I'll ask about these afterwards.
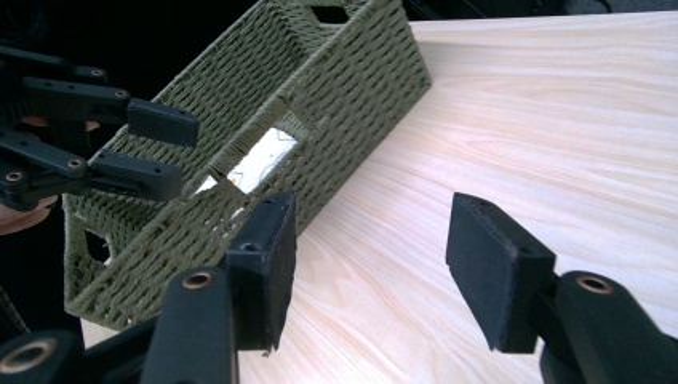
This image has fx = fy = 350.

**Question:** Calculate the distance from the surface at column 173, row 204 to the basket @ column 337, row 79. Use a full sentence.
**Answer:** The surface at column 173, row 204 and the basket @ column 337, row 79 are 17.6 cm apart.

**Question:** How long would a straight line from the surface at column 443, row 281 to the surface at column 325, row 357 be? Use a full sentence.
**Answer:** The estimated distance from the surface at column 325, row 357 to the surface at column 443, row 281 is 10.7 cm.

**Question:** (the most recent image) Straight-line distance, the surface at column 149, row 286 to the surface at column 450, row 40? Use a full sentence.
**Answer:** The Euclidean distance from the surface at column 149, row 286 to the surface at column 450, row 40 measures 41.7 cm.

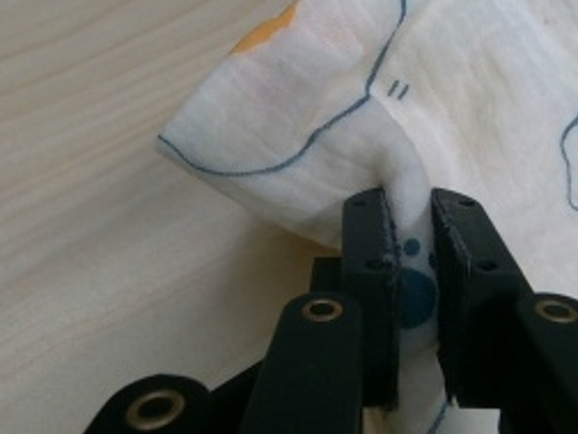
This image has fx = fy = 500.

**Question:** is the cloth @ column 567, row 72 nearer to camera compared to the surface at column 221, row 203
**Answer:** Yes.

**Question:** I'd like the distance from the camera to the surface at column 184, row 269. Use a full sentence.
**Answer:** The range from the camera to the surface at column 184, row 269 is 16.5 cm.

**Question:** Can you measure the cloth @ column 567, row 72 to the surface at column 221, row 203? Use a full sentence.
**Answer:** Going straight from the cloth @ column 567, row 72 to the surface at column 221, row 203 covers 11.4 cm.

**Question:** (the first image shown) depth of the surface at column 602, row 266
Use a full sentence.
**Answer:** Along the camera's viewing axis, the surface at column 602, row 266 is 21.1 cm out.

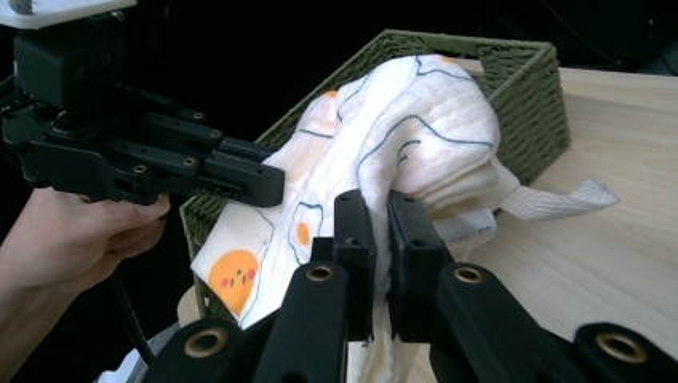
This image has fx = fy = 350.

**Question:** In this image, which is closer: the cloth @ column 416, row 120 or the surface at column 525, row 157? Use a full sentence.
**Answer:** Of the cloth @ column 416, row 120 and the surface at column 525, row 157, the lower depth value goes to the cloth @ column 416, row 120.

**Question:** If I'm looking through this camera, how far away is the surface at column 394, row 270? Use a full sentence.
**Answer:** Judging by eye, the surface at column 394, row 270 is 8.4 cm from the camera.

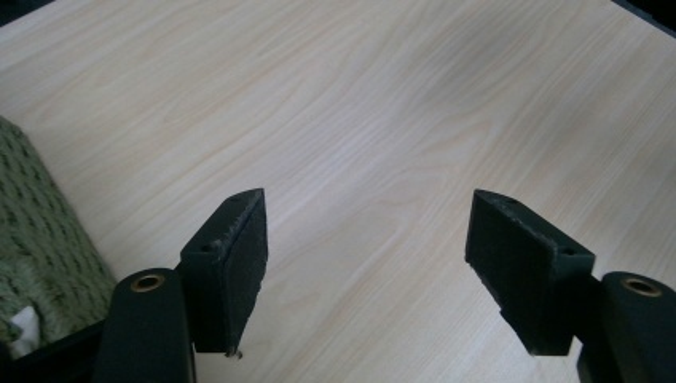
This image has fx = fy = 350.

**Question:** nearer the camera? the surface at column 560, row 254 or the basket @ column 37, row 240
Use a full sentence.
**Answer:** Looking at the surface at column 560, row 254 and the basket @ column 37, row 240, the camera sits closer to the surface at column 560, row 254.

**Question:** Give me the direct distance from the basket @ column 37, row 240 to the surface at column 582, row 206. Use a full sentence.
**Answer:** The basket @ column 37, row 240 and the surface at column 582, row 206 sit about 35.5 cm from each other.

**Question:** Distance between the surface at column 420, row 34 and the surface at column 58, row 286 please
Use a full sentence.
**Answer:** The straight-line distance between the surface at column 420, row 34 and the surface at column 58, row 286 is 32.7 cm.

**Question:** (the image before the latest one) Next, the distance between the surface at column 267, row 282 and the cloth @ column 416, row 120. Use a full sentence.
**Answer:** The distance from the surface at column 267, row 282 to the cloth @ column 416, row 120 is 10.0 cm.

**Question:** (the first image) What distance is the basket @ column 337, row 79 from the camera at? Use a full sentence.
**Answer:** The basket @ column 337, row 79 appears at a camera distance of 31.8 cm.

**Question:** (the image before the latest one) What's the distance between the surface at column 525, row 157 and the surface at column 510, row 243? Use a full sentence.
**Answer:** A straight line from the surface at column 525, row 157 to the surface at column 510, row 243 would be 8.4 cm long.

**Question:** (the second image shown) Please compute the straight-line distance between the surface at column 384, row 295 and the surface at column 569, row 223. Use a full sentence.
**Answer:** Measured point to point, the surface at column 384, row 295 and the surface at column 569, row 223 are 5.9 cm apart.

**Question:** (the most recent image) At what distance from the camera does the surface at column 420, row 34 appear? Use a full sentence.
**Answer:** Looking through the camera, the surface at column 420, row 34 is about 32.2 cm away.

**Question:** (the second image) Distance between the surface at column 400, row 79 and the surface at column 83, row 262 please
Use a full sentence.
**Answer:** In the real scene, the surface at column 400, row 79 and the surface at column 83, row 262 are separated by 11.5 cm, point to point.

